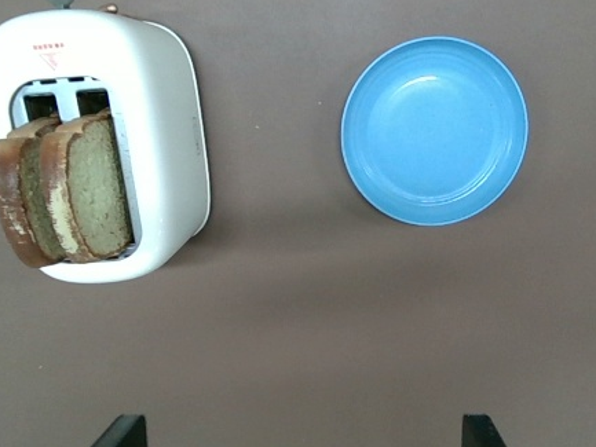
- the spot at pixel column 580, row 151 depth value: 572 mm
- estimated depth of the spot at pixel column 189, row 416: 689 mm
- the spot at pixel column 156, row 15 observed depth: 566 mm
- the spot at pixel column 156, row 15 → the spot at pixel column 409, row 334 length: 458 mm
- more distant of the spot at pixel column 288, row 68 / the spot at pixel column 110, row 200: The spot at pixel column 288, row 68
